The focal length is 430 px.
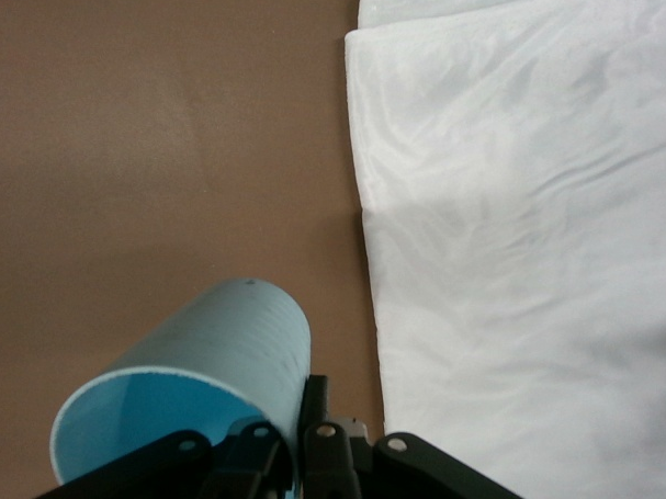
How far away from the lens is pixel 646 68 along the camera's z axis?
274 millimetres

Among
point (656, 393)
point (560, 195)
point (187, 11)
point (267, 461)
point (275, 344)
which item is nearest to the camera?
point (267, 461)

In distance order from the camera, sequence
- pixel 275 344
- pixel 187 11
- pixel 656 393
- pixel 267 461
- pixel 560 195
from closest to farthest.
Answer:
pixel 267 461
pixel 275 344
pixel 187 11
pixel 560 195
pixel 656 393

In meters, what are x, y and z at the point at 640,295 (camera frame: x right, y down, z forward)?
(0.232, 0.035, 0.320)

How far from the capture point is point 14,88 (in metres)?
0.293

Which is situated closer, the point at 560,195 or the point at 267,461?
the point at 267,461

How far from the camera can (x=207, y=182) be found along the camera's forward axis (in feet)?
1.015

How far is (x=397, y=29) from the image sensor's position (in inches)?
10.67

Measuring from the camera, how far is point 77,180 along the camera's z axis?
1.020 ft

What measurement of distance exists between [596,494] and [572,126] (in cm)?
31.7

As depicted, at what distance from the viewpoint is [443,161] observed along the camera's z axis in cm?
29.4

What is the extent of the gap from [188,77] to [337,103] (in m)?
0.103

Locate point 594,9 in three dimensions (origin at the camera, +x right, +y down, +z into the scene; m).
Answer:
(0.162, -0.149, 0.266)

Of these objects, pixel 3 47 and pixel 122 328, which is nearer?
pixel 3 47

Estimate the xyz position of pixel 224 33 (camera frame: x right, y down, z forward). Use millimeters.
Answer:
(-71, -142, 280)

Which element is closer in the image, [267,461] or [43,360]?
[267,461]

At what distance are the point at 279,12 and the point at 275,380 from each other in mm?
246

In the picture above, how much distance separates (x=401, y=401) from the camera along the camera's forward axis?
348mm

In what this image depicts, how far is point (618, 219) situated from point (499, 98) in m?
0.125

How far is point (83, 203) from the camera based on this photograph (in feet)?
1.036

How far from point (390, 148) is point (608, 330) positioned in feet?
0.731

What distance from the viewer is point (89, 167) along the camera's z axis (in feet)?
1.010

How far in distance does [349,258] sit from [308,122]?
0.339 feet
